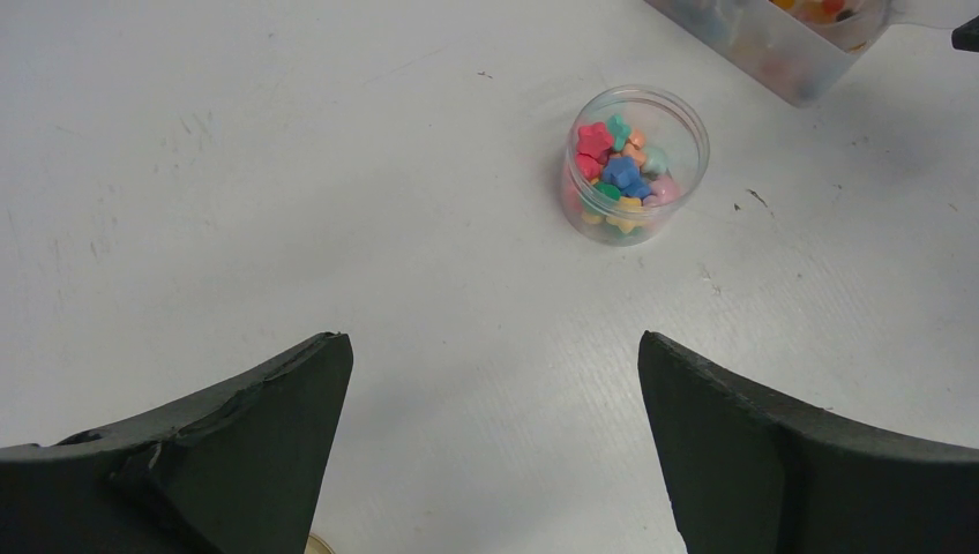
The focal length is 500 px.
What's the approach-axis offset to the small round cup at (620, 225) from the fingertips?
14.5 cm
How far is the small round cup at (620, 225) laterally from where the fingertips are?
right by 7.8 cm
